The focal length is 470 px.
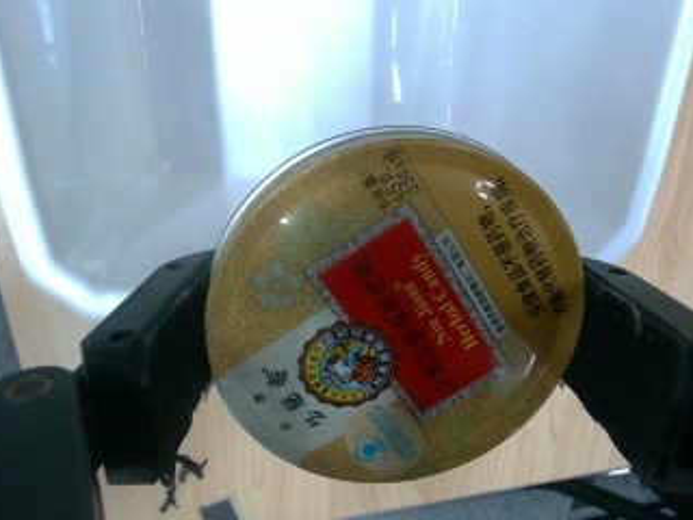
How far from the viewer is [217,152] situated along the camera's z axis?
0.775 feet

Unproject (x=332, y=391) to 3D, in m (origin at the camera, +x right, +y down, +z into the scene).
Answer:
(-0.003, 0.023, 0.084)

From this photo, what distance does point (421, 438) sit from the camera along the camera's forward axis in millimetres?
89

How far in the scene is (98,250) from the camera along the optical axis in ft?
0.79

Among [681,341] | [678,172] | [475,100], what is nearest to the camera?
[681,341]

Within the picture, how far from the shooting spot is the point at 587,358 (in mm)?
90

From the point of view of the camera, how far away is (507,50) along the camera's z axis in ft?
0.82

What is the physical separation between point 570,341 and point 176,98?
0.20 metres

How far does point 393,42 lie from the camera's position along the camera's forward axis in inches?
9.29

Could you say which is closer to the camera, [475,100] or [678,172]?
[475,100]

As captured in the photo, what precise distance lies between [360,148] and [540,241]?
0.114 feet

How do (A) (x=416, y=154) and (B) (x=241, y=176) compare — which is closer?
(A) (x=416, y=154)

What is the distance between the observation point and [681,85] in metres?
0.28

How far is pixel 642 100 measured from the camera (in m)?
0.28

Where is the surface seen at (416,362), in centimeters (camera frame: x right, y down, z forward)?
(1.2, 1.8, 8.4)

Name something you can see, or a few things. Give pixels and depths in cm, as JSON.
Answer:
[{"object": "round gold candy tin", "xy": [397, 304], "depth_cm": 8.0}]

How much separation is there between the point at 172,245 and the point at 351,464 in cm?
19.0

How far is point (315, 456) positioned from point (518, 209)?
5.8 centimetres
